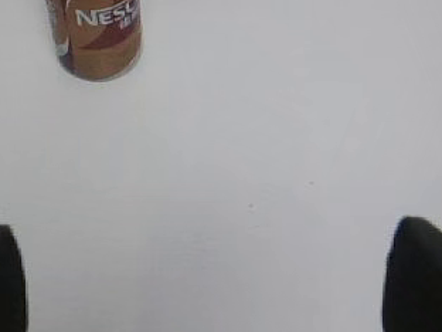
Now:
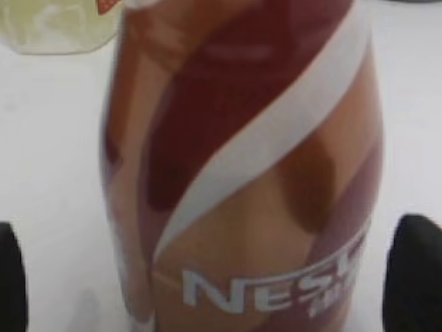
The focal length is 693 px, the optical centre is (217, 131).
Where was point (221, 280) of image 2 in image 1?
[87, 11]
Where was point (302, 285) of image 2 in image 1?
[114, 13]
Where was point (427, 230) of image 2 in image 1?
on the gripper
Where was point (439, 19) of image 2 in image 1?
out of view
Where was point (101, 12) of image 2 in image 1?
out of view
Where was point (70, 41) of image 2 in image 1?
out of view
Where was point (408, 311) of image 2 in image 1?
on the gripper
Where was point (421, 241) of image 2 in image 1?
on the gripper
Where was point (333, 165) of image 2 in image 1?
out of view
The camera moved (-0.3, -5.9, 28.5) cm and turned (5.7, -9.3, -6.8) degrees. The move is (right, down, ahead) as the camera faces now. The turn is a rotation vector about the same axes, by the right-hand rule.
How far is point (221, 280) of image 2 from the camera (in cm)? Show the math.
Same point in image 1: (87, 11)
Lens distortion: small
With the camera's turn undone = (87, 11) rotated by (-5.7, 9.3, 6.8) degrees = (212, 75)
Shift in y = 75 − 280 = -205 px
Pixels from centre = 75 − 131 = -56 px
Depth = (focal length × move down − pixels from centre × move ahead) ÷ shift = (693 × (-5.9) − (-56) × 28.5) ÷ (-205) = (-4088.7 − (-1596)) ÷ (-205) = -2492.7 ÷ (-205) = 12.2 cm
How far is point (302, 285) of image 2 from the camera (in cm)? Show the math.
Same point in image 1: (114, 13)
Lens distortion: small
With the camera's turn undone = (114, 13) rotated by (-5.7, 9.3, 6.8) degrees = (238, 79)
Shift in y = 79 − 285 = -206 px
Pixels from centre = 79 − 131 = -52 px
Depth = (focal length × move down − pixels from centre × move ahead) ÷ shift = (693 × (-5.9) − (-52) × 28.5) ÷ (-206) = (-4088.7 − (-1482)) ÷ (-206) = -2606.7 ÷ (-206) = 12.7 cm
